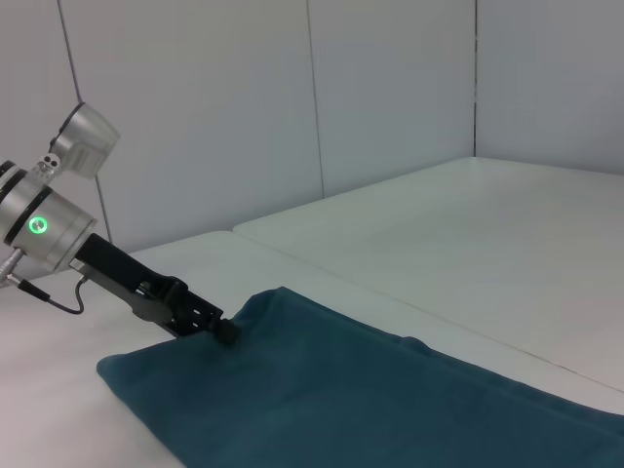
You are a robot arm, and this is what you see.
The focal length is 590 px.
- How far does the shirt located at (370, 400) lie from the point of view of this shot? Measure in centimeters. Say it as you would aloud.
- Forty-eight centimetres
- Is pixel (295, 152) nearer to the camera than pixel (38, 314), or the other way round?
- Pixel (38, 314)
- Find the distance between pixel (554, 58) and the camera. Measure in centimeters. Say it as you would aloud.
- One hundred nine centimetres
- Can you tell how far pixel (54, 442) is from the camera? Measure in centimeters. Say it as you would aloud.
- Forty-six centimetres
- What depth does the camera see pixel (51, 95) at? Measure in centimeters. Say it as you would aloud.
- Seventy-nine centimetres
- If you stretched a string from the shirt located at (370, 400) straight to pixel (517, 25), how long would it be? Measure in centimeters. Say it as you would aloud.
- Ninety centimetres
